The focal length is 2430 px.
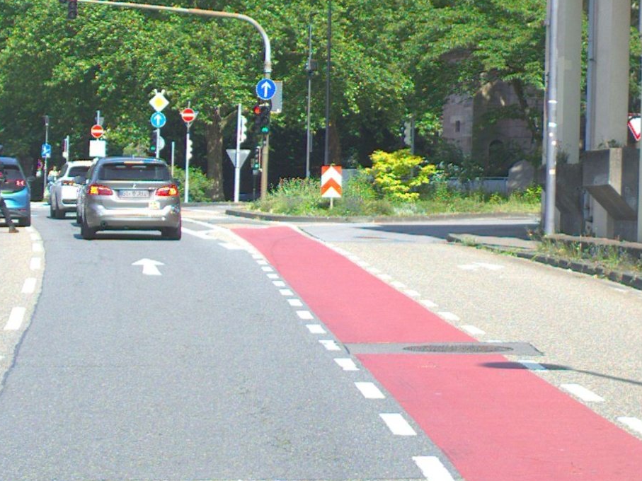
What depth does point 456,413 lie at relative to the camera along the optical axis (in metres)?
14.3

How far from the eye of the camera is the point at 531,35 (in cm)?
6378

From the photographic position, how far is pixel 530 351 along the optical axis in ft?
62.6

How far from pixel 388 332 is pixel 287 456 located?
9.22 m

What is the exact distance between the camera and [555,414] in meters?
14.2

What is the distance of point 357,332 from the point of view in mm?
21162

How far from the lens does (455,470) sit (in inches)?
456

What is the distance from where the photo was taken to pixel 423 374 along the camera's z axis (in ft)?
54.7

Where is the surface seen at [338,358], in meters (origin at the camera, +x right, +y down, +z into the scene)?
(0.13, 0.88, 18.14)

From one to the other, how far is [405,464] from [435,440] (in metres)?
1.09

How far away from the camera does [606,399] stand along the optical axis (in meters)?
15.1

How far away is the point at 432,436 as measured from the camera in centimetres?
1295

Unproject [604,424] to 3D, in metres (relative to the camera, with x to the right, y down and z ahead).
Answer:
(1.59, 1.02, 13.63)

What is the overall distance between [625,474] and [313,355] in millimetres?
6987

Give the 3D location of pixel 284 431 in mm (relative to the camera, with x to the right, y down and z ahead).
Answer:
(-193, 1019, 13061)

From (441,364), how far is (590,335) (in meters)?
3.57
